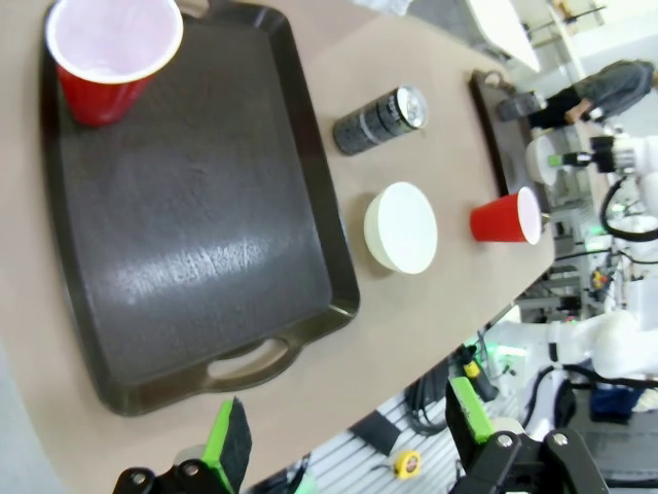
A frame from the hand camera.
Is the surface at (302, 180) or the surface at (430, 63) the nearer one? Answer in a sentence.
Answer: Depth-wise, of the surface at (302, 180) and the surface at (430, 63), the nearer is the surface at (302, 180).
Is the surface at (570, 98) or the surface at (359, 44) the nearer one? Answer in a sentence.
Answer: Depth-wise, of the surface at (570, 98) and the surface at (359, 44), the nearer is the surface at (359, 44).
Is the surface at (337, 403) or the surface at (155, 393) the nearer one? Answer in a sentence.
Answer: Depth-wise, of the surface at (337, 403) and the surface at (155, 393), the nearer is the surface at (155, 393).
